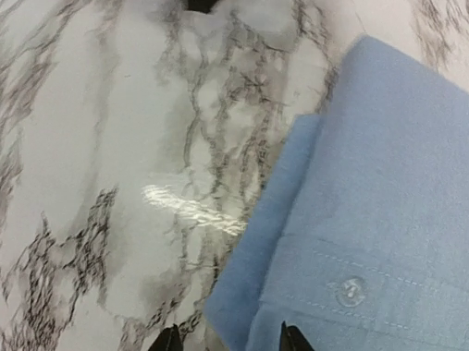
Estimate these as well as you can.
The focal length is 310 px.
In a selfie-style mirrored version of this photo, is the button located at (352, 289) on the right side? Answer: No
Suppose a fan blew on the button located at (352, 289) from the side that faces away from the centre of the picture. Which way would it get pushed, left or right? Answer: Left
